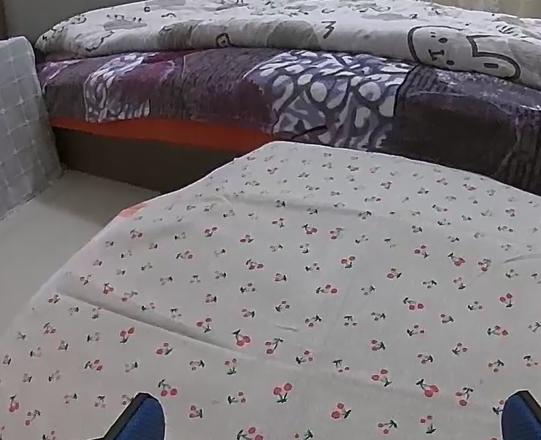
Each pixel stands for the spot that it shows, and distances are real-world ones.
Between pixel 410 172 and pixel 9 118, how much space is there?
122.5cm

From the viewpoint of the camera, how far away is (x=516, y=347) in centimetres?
29.4

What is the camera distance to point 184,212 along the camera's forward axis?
51.2cm

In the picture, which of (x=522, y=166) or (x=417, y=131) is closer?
(x=522, y=166)

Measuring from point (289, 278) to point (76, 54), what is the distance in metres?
1.35

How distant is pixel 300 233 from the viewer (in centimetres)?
45.0

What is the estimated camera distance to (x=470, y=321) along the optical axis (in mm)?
325

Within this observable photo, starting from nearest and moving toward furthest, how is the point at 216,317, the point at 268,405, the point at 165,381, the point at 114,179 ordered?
1. the point at 268,405
2. the point at 165,381
3. the point at 216,317
4. the point at 114,179

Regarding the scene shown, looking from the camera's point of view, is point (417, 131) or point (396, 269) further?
point (417, 131)

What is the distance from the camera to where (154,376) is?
0.32 meters

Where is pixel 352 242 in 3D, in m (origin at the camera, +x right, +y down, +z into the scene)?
(0.083, 0.023, 0.425)

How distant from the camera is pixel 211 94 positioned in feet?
2.66

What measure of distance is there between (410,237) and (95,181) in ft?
3.68

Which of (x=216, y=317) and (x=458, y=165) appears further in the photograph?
(x=458, y=165)

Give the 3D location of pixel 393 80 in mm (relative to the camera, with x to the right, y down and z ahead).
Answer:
(189, -230, 636)

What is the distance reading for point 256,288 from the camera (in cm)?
39.0

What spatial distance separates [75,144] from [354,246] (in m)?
1.18

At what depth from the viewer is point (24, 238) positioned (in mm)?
1069

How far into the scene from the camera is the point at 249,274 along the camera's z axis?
40.6 centimetres

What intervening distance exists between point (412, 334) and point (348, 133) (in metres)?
0.42

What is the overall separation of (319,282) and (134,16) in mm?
1591

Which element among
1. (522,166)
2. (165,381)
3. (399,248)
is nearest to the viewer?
(165,381)

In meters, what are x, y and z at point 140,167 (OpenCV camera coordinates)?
(-0.363, -0.150, 1.133)
